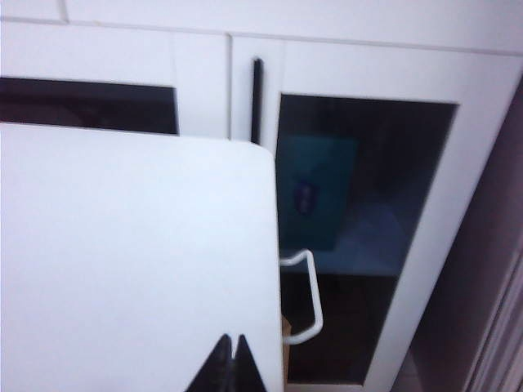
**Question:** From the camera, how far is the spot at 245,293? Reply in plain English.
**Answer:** It's roughly 258 millimetres from the lens.

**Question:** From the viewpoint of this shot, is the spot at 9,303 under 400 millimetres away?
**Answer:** Yes.

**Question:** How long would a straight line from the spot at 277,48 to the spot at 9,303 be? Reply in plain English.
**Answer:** It's about 402 millimetres.

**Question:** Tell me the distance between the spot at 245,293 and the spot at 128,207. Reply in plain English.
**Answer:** It comes to 145 millimetres.

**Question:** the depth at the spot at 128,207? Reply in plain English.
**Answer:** Maybe 336 millimetres.

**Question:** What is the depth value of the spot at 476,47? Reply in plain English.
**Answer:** It's about 494 millimetres away.

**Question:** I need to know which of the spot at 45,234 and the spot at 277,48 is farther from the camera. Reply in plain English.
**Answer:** The farther one is the spot at 277,48.

